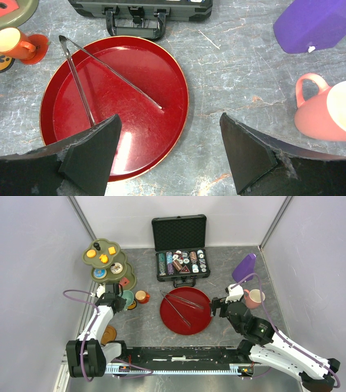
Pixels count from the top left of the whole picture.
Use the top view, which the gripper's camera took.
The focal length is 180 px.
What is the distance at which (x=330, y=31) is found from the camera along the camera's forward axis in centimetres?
32.4

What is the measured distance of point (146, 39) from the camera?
15.84 inches

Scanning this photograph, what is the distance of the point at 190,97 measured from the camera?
1.195ft

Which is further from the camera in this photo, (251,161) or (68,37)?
(68,37)

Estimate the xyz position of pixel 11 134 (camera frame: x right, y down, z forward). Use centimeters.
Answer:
(-34.0, 7.5, 37.1)

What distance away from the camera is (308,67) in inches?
14.38

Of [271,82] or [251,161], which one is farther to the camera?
[271,82]

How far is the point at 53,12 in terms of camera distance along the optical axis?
466 millimetres

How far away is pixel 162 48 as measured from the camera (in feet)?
1.225

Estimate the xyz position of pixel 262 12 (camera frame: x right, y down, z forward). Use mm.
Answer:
(216, -203, 415)

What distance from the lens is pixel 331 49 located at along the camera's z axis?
374mm

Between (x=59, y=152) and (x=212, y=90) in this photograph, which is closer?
(x=59, y=152)

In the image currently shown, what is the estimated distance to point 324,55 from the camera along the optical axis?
1.216 feet

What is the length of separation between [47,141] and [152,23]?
1.102ft

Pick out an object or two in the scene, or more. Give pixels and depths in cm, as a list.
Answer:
- dark-red tray (162, 82): 37.6 cm
- pink cup (322, 118): 25.4 cm

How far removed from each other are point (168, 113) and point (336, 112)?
26.3cm

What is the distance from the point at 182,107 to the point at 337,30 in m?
0.322

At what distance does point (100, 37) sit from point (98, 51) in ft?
0.150
